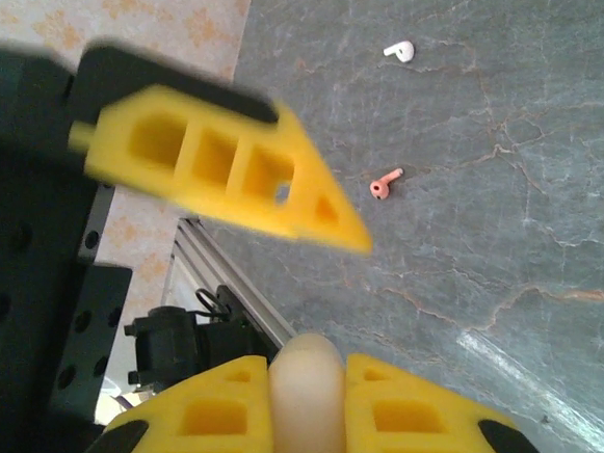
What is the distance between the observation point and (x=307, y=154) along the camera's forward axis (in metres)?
0.087

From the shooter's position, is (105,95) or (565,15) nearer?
(105,95)

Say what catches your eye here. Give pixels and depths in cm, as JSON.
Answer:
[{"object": "salmon-pink earbud", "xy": [386, 183], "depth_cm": 34.2}, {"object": "white rounded charging case", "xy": [307, 376], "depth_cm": 8.1}, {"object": "white earbud", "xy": [398, 51], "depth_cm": 33.6}]

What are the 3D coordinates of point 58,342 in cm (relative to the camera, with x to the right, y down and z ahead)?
(-6.5, 3.1, 10.9)

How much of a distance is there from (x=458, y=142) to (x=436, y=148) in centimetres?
2.0

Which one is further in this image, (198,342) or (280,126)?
(198,342)

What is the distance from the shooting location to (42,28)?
21.15 inches

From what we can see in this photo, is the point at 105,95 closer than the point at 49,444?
Yes

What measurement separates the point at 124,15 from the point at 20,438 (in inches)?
24.47

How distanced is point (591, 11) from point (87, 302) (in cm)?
29.6

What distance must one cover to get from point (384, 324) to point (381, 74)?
22.2cm

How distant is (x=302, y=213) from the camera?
8.6 centimetres

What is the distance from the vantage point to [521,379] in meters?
0.252

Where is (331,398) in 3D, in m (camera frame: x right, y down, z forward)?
(0.006, 0.033, 0.079)

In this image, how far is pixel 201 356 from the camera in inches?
17.68

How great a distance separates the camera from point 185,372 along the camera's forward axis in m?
0.430

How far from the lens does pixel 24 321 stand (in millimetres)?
97

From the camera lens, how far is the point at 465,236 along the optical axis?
288mm
